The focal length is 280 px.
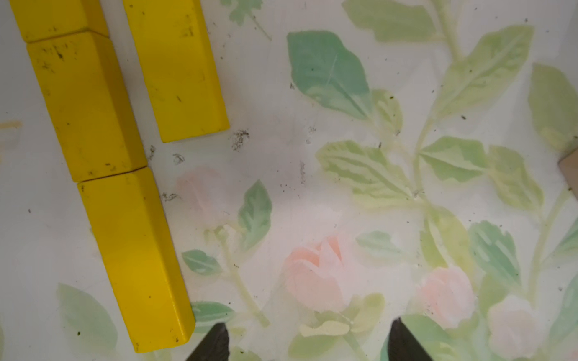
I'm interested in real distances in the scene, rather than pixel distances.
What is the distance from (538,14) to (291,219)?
0.159 metres

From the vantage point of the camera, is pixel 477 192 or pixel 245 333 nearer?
pixel 477 192

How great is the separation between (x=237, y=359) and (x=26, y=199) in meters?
0.143

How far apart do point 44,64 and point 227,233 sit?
0.358 feet

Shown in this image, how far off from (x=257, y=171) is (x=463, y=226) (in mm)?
120

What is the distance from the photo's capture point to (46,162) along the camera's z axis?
0.157 meters

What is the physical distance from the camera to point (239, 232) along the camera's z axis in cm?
15.9

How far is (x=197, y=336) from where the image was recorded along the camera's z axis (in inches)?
6.83

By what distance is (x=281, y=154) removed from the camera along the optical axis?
0.150 metres

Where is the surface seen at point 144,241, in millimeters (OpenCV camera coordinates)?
(-71, 29, 147)

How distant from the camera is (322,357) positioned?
17.3 cm

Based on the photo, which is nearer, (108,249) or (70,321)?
(108,249)

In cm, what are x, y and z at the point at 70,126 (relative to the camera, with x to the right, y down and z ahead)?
(-9.9, -2.3, 13.8)

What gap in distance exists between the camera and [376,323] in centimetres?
16.7

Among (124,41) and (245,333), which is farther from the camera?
(245,333)

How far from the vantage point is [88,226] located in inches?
6.41

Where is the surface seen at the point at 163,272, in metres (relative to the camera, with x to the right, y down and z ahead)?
(-0.063, 0.044, 0.149)

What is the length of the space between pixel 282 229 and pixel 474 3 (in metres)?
0.145

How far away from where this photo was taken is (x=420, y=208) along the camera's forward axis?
15.2cm

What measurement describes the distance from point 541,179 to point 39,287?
0.288 metres

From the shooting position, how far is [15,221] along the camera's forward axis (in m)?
0.165
